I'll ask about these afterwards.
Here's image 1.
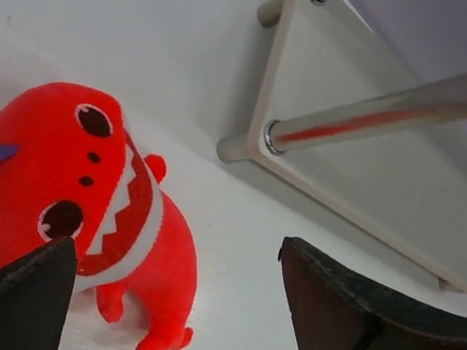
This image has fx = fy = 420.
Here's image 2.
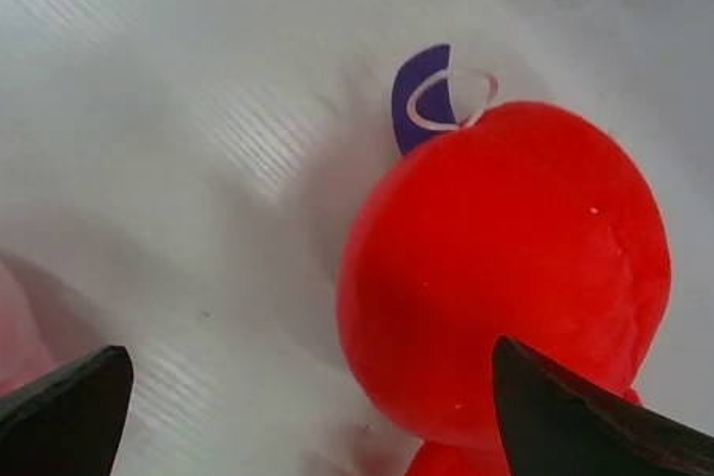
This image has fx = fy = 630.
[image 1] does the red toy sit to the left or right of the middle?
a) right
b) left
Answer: b) left
